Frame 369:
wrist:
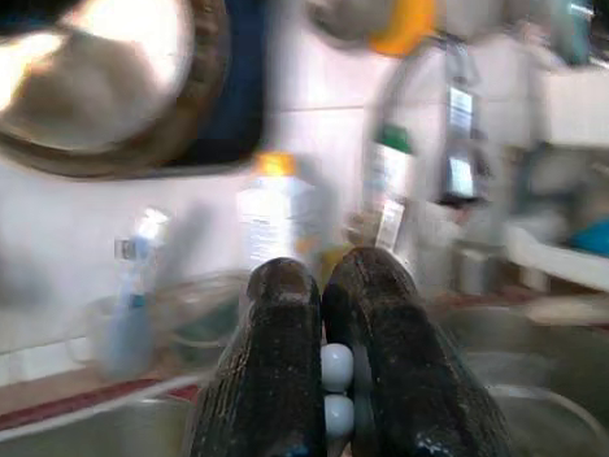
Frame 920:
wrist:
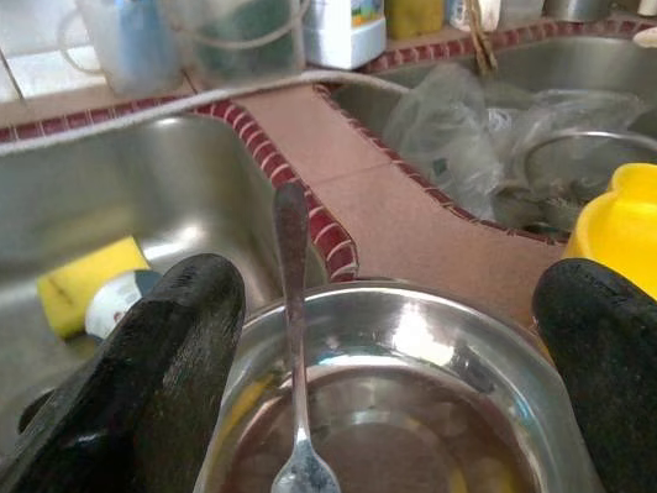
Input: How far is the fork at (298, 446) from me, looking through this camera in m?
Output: 0.176 meters
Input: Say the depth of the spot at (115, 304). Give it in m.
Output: 0.377 meters
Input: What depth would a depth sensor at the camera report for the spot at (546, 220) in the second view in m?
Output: 0.503 meters
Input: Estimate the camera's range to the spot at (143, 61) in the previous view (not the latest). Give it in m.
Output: 0.488 meters
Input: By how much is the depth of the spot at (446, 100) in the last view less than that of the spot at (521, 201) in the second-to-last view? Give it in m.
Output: 0.300 meters
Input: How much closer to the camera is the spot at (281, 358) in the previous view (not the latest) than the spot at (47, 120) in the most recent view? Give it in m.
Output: 0.368 meters
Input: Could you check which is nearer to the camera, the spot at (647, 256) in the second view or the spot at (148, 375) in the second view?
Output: the spot at (148, 375) in the second view
